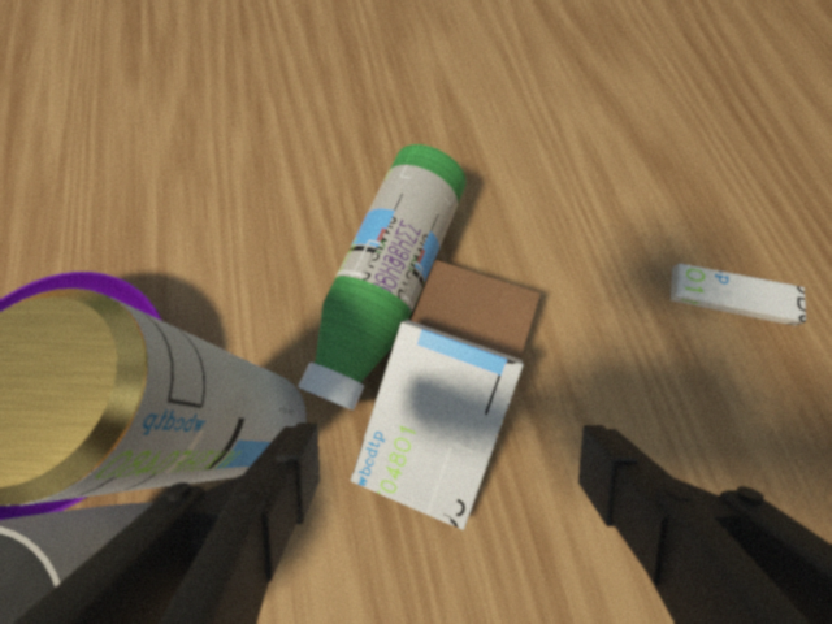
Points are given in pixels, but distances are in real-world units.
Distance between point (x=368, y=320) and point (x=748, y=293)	20.7 centimetres
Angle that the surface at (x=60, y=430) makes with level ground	0 degrees
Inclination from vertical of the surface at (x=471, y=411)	67 degrees
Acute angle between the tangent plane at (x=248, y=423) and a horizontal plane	90 degrees
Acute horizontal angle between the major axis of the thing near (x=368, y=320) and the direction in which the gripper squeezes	68 degrees
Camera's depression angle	71 degrees
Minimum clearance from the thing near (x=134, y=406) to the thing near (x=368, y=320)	0.5 centimetres
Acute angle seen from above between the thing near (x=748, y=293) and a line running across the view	15 degrees
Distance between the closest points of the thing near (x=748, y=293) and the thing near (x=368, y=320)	13.0 centimetres
